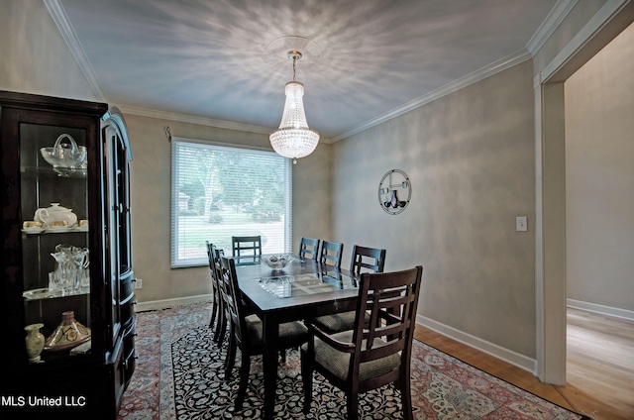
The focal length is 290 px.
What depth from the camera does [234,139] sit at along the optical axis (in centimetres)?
438

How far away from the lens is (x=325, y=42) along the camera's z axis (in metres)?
2.26

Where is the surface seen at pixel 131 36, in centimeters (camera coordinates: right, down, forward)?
(-140, -131, 219)

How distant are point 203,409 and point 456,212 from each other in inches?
110

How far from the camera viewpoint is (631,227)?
140 inches

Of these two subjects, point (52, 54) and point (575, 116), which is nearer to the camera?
point (52, 54)

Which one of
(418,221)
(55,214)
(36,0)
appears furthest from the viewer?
(418,221)

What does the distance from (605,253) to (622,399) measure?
247 centimetres

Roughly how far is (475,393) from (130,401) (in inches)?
94.5

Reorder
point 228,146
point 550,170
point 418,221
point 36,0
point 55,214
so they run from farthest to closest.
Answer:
point 228,146 → point 418,221 → point 550,170 → point 36,0 → point 55,214

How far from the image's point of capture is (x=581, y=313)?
3793 mm

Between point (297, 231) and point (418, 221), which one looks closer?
point (418, 221)

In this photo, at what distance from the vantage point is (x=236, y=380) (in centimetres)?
222

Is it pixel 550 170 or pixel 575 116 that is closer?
pixel 550 170

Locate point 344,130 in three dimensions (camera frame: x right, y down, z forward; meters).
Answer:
(0.44, -1.28, 4.68)

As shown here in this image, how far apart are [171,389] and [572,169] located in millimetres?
5331

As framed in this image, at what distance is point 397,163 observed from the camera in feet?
12.4

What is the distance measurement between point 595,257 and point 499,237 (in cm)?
236

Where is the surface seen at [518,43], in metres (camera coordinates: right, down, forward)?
(1.60, -1.32, 2.31)

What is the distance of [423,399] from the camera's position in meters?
2.02

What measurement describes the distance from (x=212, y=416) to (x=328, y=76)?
2.89m

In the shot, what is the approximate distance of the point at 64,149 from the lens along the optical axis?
4.67 feet

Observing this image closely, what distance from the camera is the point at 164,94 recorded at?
10.8 ft
